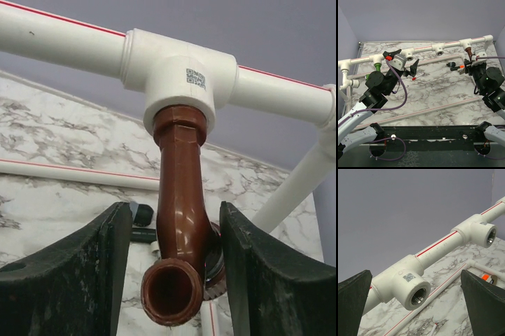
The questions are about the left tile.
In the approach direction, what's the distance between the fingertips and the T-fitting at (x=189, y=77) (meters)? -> 0.053
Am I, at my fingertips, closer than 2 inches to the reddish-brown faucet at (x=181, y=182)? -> Yes
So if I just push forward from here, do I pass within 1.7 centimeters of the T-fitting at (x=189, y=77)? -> No
